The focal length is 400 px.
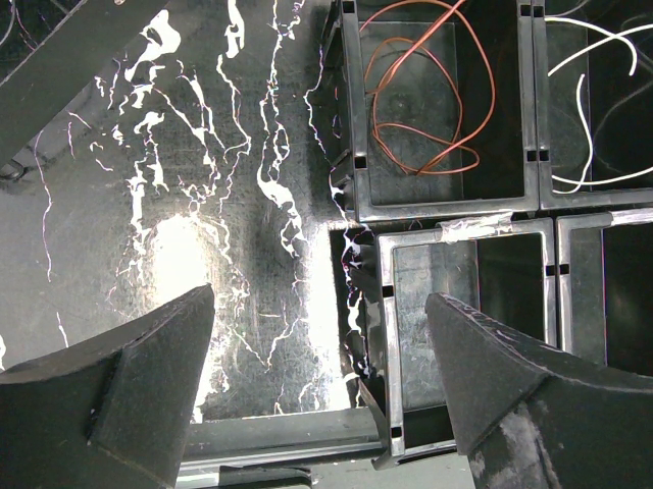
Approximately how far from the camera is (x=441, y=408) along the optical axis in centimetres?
32.9

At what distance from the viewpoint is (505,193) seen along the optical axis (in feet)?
0.88

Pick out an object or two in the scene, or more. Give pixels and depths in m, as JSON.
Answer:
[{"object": "mat", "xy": [153, 153], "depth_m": 0.285}, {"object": "tray", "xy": [361, 216], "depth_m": 0.232}]

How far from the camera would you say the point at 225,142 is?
293 mm

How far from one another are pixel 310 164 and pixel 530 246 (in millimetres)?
166

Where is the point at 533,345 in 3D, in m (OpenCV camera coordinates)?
(0.048, 0.023, 0.093)

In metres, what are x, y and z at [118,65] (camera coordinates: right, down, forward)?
(-0.148, -0.129, 0.278)

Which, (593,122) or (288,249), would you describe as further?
(593,122)

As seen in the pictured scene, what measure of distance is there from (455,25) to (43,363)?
13.46 inches

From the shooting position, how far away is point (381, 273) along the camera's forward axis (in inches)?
9.30

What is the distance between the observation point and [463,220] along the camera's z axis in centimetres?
24.1

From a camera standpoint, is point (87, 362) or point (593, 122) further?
point (593, 122)

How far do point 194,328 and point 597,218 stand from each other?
0.26 metres

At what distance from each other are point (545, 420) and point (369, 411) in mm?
276

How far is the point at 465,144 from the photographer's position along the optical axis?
31.0 cm

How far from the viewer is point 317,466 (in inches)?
12.57

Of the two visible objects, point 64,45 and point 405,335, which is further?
point 405,335

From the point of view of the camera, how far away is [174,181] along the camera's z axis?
0.948ft
